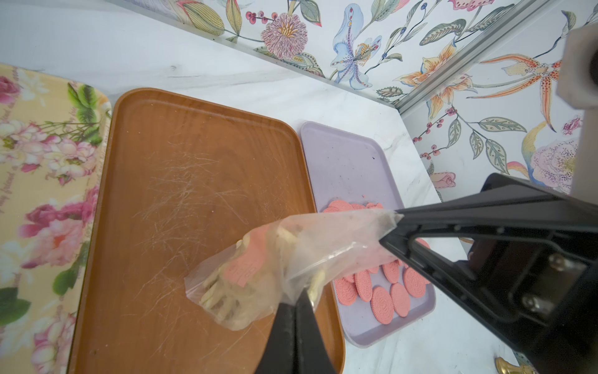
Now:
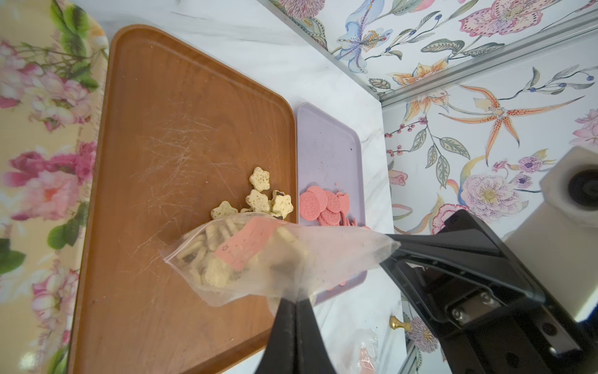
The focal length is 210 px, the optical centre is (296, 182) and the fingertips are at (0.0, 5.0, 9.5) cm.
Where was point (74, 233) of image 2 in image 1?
[75, 274]
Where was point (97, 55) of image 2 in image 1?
[103, 117]
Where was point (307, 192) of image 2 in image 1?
[329, 207]
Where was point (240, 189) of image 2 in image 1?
[250, 214]
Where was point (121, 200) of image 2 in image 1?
[125, 239]
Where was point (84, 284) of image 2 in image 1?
[81, 330]
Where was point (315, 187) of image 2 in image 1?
[338, 201]
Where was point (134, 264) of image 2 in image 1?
[138, 306]
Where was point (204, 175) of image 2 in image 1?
[209, 205]
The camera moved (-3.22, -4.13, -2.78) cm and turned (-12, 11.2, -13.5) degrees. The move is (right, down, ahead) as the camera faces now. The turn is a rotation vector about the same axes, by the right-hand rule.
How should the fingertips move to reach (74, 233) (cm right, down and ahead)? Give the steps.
In image 1: (75, 274)
Lens distortion: small
Corrected for the turn = (75, 274) rotated by (12, -11.2, 13.5) degrees = (-35, 174)
Parallax in x = -35 - 74 = -109 px
Pixels from centre = -35 - 296 = -331 px
Depth = (focal length · move right - pixels from centre · move ahead) / parallax = (210 · (-3.22) - (-331) · (-2.78)) / (-109) = (-676.2 - 920.18) / (-109) = -1596.38 / (-109) = 14.6 cm
Right of the camera ≈ -15.5 cm
Down from the camera ≈ 3.4 cm
Offset = (right, down, depth) - fingertips = (-15.5, 3.4, 14.6) - (0.0, 5.0, 9.5) = (-15.5, -1.6, 5.1) cm
Between the fingers? no
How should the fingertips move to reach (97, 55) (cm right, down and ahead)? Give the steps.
In image 1: (103, 117)
Lens distortion: small
Corrected for the turn = (103, 117) rotated by (12, -11.2, 13.5) degrees = (8, -31)
Parallax in x = 8 - 97 = -89 px
Pixels from centre = 8 - 296 = -288 px
Depth = (focal length · move right - pixels from centre · move ahead) / parallax = (210 · (-3.22) - (-288) · (-2.78)) / (-89) = (-676.2 - 800.64) / (-89) = -1476.84 / (-89) = 16.6 cm
Right of the camera ≈ -15.7 cm
Down from the camera ≈ -9.4 cm
Offset = (right, down, depth) - fingertips = (-15.7, -9.4, 16.6) - (0.0, 5.0, 9.5) = (-15.7, -14.4, 7.1) cm
Between the fingers? no
